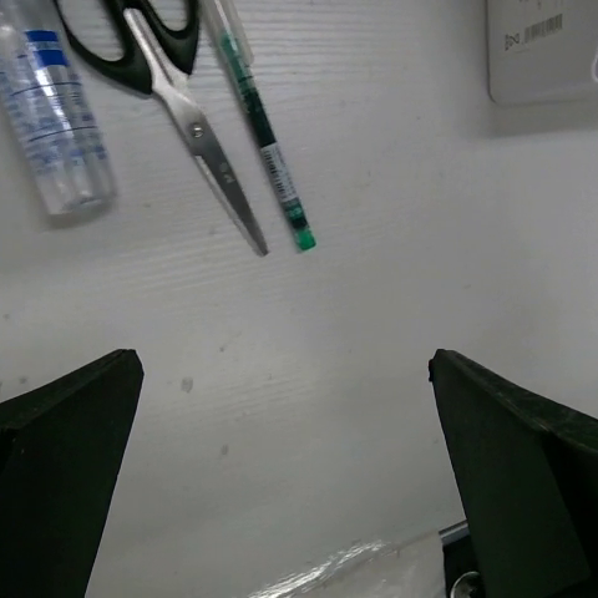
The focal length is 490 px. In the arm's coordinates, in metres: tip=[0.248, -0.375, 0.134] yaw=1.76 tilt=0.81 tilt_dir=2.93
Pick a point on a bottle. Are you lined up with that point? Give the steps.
Bottle: at (15, 31)
Going straight down, the gripper lands at: (207, 303)
Error right in the picture ≈ -0.076 m
Error up in the picture ≈ 0.115 m
Picture right, in the arm's axes = (cos(yaw), sin(yaw)) = (cos(1.76), sin(1.76)) = (-0.188, 0.982)
Picture up, in the arm's axes = (-sin(yaw), cos(yaw)) = (-0.982, -0.188)
Move = error right × picture right + error up × picture up = -0.076 × (-0.188, 0.982) + 0.115 × (-0.982, -0.188) = (-0.099, -0.096) m
New position = tip + move = (0.248, -0.375) + (-0.099, -0.096) = (0.149, -0.471) m
Length of the move = √((-0.099)² + (-0.096)²) = 0.138 m
Lined up (within 0.02 m)? 0.138 ≥ 0.02, so no
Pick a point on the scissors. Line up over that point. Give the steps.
Scissors: at (156, 65)
Going straight down, the gripper lands at: (207, 303)
Error right in the picture ≈ -0.021 m
Error up in the picture ≈ 0.114 m
Picture right, in the arm's axes = (cos(yaw), sin(yaw)) = (cos(1.76), sin(1.76)) = (-0.188, 0.982)
Picture up, in the arm's axes = (-sin(yaw), cos(yaw)) = (-0.982, -0.188)
Move = error right × picture right + error up × picture up = -0.021 × (-0.188, 0.982) + 0.114 × (-0.982, -0.188) = (-0.108, -0.042) m
New position = tip + move = (0.248, -0.375) + (-0.108, -0.042) = (0.140, -0.417) m
Length of the move = √((-0.108)² + (-0.042)²) = 0.116 m
Already lined up (within 0.02 m)? 0.116 ≥ 0.02, so no
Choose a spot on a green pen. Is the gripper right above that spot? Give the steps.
Green pen: at (236, 71)
Going straight down, the gripper lands at: (207, 303)
Error right in the picture ≈ 0.016 m
Error up in the picture ≈ 0.116 m
Picture right, in the arm's axes = (cos(yaw), sin(yaw)) = (cos(1.76), sin(1.76)) = (-0.188, 0.982)
Picture up, in the arm's axes = (-sin(yaw), cos(yaw)) = (-0.982, -0.188)
Move = error right × picture right + error up × picture up = 0.016 × (-0.188, 0.982) + 0.116 × (-0.982, -0.188) = (-0.117, -0.006) m
New position = tip + move = (0.248, -0.375) + (-0.117, -0.006) = (0.131, -0.381) m
Length of the move = √((-0.117)² + (-0.006)²) = 0.117 m
Lined up (within 0.02 m)? 0.117 ≥ 0.02, so no
